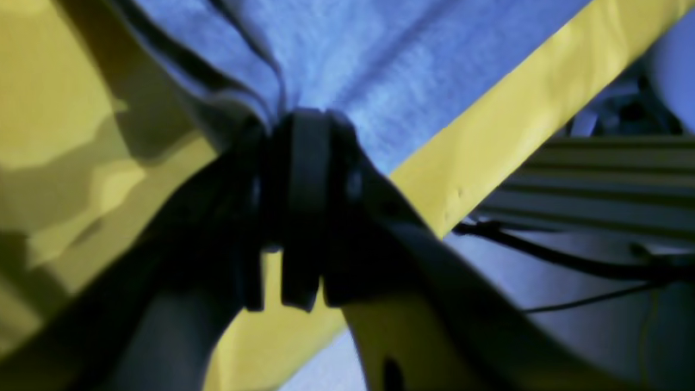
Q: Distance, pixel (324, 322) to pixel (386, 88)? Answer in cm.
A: 9.2cm
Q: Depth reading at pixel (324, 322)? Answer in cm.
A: 18.3cm
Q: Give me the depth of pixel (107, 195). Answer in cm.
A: 12.8cm
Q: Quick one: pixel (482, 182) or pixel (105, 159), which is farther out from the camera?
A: pixel (482, 182)
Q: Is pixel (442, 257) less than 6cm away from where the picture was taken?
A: no
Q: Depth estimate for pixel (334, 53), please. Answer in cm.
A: 16.7cm
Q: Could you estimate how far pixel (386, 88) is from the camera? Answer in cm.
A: 17.5cm
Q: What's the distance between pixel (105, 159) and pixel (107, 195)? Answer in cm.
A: 1.1cm
